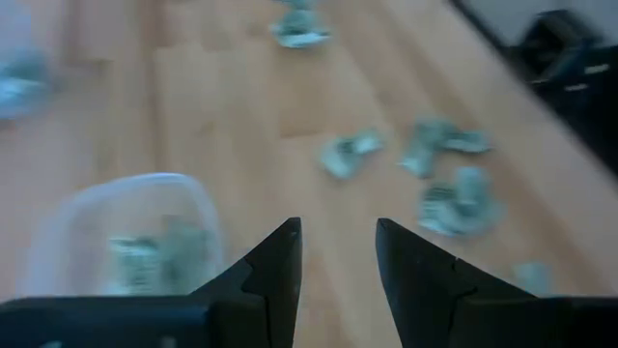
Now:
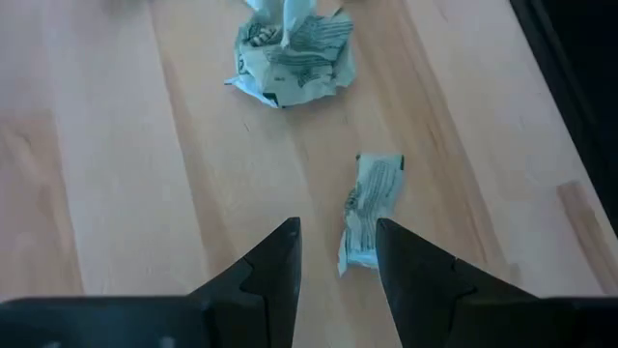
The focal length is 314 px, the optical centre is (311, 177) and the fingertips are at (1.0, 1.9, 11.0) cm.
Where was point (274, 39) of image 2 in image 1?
[449, 193]
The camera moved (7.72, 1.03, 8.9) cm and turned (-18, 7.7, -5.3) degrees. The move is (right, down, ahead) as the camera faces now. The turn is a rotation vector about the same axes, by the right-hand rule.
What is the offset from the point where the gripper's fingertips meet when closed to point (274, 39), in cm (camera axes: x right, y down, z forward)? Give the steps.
Match in image 1: (449, 193)
Lens distortion: small
Without the rotation = (449, 193) rotated by (18, -7.7, 5.3) degrees = (407, 105)
Shift in x = 407 − 274 = 133 px
Pixels from centre = 407 − 311 = 96 px
Depth = (focal length × move right − pixels from centre × move ahead) / shift = (314 × 7.72 − 96 × 8.9) / 133 = (2424.08 − 854.4) / 133 = 1569.68 / 133 = 11.8 cm
Right of the camera = (x − centre x) × depth / focal length = (274 − 311) × 11.8 / 314 = -1.4 cm
Down from the camera = (y − centre y) × depth / focal length = (39 − 177) × 11.8 / 314 = -5.2 cm
From the fingertips = (right, down, depth) − fingertips = (-1.4, -5.2, 11.8) − (1.0, 1.9, 11.0) = (-2.4, -7.1, 0.8) cm
Between the fingers? no
